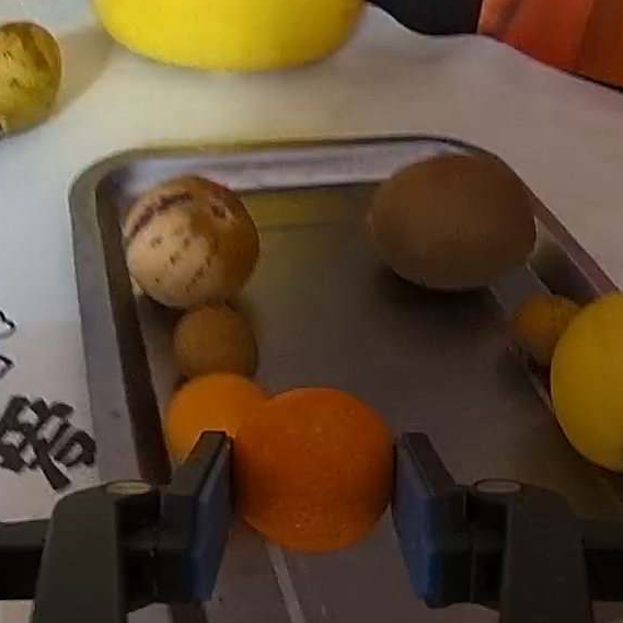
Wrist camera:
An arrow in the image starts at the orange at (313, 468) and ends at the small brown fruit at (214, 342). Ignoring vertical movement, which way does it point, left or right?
left

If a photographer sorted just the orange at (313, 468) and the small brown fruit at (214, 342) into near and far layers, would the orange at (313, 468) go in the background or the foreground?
the foreground

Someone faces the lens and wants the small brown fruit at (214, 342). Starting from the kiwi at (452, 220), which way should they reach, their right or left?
right

